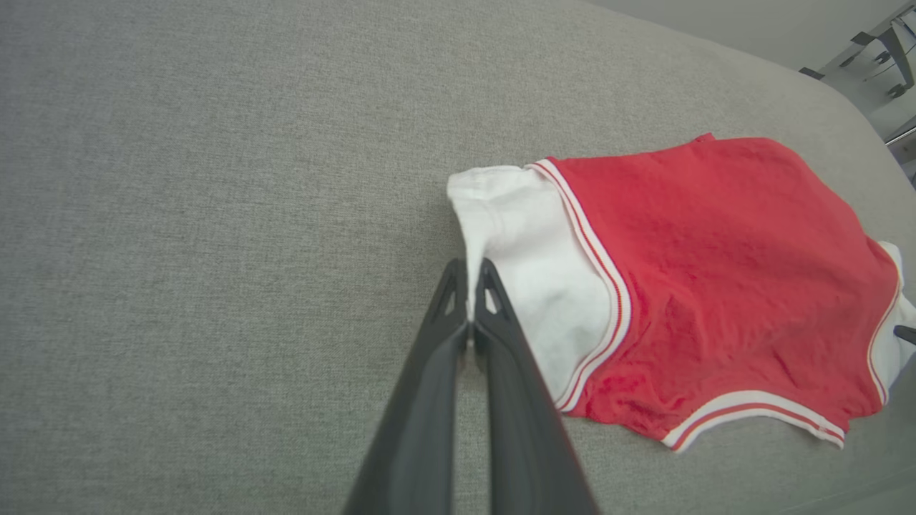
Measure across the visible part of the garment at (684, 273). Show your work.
Actual size ≈ 18.6 cm
Opposite edges: (667, 149), (707, 428)
Size in the image = sqrt((707 - 667)^2 + (428 - 149)^2) = 282 px
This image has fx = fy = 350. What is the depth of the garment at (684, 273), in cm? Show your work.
Distance = focal length * actual size / size in the image = 350 * 18.6 / 282 = 23.1 cm
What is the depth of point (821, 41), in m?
0.597
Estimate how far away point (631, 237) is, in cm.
21.0
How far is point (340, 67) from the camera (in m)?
0.231
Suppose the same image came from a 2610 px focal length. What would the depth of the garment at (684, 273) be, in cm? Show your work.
Distance = focal length * actual size / size in the image = 2610 * 18.6 / 282 = 172.1 cm
